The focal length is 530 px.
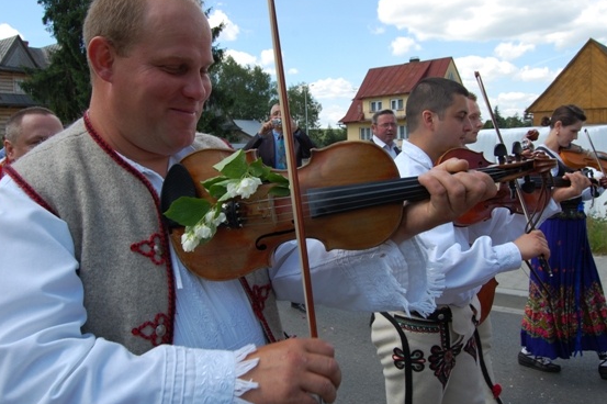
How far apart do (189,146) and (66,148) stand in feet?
1.22

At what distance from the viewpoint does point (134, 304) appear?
1159mm

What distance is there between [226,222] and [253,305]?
0.24m

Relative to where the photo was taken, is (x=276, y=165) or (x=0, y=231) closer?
(x=0, y=231)

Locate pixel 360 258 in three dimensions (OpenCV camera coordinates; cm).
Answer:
(16, 16, 150)

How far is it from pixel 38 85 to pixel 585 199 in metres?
20.1

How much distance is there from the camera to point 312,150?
5.12 feet

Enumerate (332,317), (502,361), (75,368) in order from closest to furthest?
(75,368), (502,361), (332,317)

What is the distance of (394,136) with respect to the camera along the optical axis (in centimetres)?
735

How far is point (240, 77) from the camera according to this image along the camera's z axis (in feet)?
203

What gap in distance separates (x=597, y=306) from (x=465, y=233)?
2.18m

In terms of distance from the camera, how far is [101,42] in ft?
4.12

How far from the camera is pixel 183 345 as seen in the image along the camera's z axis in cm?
123

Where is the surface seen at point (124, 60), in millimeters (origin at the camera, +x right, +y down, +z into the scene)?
(-424, -334, 1241)

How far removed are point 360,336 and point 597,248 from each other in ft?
15.7

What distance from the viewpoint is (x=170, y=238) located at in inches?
50.2

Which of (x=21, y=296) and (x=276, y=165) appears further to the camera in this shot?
(x=276, y=165)

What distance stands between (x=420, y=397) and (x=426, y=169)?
1.07 m

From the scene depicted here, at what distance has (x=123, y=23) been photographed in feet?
4.04

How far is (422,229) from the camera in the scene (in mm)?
1490

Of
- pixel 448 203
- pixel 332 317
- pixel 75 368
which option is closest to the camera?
pixel 75 368

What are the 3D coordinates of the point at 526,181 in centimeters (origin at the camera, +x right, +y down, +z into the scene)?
(117, -11, 276)
